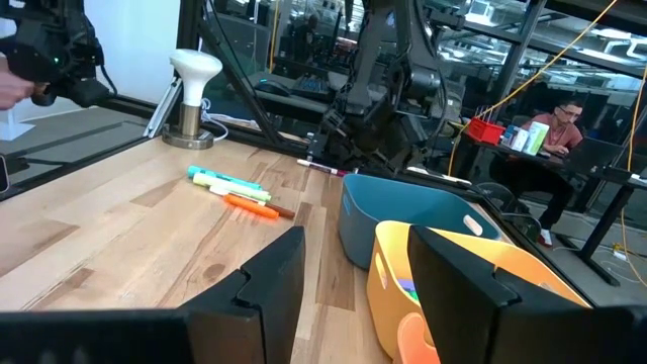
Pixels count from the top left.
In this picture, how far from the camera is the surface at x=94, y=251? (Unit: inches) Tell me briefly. In camera coordinates, the surface at x=94, y=251 has a depth of 12.8 in.
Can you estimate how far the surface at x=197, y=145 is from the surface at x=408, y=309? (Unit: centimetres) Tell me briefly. Going straight from the surface at x=408, y=309 to the surface at x=197, y=145 covers 52.7 cm.
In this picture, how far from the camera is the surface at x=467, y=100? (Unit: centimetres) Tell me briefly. The camera sees the surface at x=467, y=100 at a depth of 326.2 cm.
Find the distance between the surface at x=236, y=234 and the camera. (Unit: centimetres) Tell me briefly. From where the picture was taken, the surface at x=236, y=234 is about 41.5 cm away.
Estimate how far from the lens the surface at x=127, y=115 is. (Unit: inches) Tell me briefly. The camera sees the surface at x=127, y=115 at a depth of 30.3 in.
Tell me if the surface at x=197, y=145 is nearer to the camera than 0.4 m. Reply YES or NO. NO
